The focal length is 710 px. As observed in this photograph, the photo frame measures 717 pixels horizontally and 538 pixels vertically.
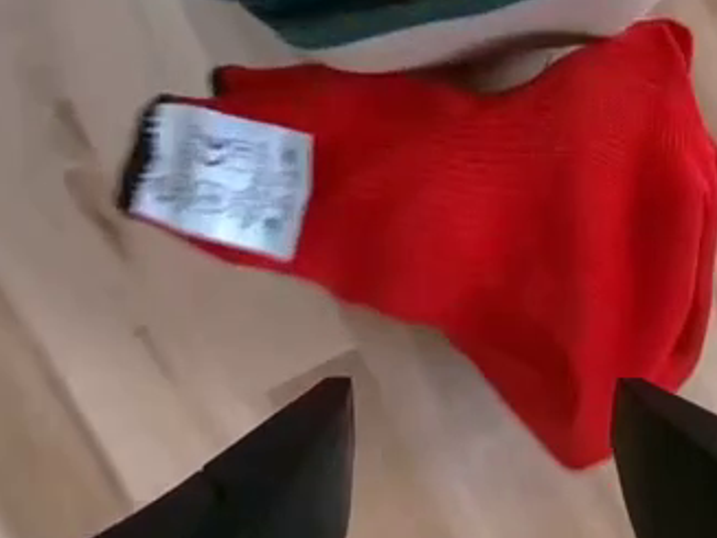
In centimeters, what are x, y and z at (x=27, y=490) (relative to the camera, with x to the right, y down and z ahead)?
(-10.7, 7.2, 23.9)

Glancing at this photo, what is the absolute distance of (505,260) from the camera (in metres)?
0.164

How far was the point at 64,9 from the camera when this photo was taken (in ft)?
0.731

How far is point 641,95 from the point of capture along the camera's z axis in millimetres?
157

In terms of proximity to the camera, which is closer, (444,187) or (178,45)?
(444,187)

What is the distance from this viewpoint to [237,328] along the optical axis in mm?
223

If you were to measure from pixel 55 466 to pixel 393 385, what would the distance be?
4.46 inches

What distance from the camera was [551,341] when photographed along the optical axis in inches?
6.51

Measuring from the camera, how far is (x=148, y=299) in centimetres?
22.7

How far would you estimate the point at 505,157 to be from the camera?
15.8 cm

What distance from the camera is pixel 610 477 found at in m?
0.209

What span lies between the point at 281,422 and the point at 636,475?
4.8 cm

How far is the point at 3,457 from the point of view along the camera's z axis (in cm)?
24.0

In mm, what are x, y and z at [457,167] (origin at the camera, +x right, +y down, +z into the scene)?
(22, -23, 158)

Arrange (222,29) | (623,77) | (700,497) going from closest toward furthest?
1. (700,497)
2. (623,77)
3. (222,29)

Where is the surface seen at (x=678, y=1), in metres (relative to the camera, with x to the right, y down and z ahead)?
(0.091, -0.076, 0.194)

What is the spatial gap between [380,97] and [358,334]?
0.082m

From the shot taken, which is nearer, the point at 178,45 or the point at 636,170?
the point at 636,170

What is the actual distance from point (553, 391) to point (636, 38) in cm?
8.5

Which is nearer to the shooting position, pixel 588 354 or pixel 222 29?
pixel 588 354

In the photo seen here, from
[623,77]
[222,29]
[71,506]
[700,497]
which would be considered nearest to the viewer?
[700,497]

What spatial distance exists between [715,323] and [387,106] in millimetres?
118

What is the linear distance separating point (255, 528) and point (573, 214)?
4.58 inches
